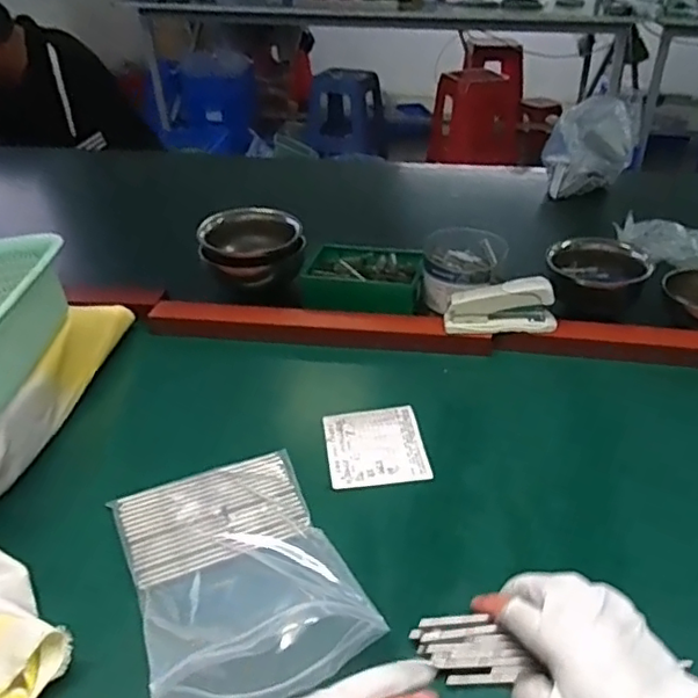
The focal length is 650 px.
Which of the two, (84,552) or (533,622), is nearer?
(533,622)

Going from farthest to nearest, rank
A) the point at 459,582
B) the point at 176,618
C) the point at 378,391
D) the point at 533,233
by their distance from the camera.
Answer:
the point at 533,233, the point at 378,391, the point at 459,582, the point at 176,618

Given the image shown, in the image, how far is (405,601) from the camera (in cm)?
46.5

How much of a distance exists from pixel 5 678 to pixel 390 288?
547mm

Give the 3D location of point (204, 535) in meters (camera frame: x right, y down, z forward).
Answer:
(-0.114, 0.149, 0.524)

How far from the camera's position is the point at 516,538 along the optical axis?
51.1 centimetres

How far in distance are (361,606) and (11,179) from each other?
1620 mm

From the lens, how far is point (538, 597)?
415 millimetres

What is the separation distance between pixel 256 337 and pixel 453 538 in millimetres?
388

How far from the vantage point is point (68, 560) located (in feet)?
1.689

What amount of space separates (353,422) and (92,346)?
0.951 ft

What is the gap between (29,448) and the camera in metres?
0.603

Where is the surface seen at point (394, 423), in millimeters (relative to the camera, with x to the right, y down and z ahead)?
(46, 75, 639)

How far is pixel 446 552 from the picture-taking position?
19.94 inches

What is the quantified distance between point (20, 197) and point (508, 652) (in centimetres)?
165.3

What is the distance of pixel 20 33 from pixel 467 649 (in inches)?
74.72

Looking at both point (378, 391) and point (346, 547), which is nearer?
point (346, 547)

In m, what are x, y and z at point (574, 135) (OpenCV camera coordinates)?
(0.373, -0.349, 1.078)

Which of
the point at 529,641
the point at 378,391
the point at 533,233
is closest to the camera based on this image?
the point at 529,641

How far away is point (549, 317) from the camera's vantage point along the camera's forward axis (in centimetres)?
72.7

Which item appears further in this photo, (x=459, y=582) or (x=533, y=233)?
(x=533, y=233)

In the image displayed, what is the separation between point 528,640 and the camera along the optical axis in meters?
0.397

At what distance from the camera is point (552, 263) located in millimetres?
806
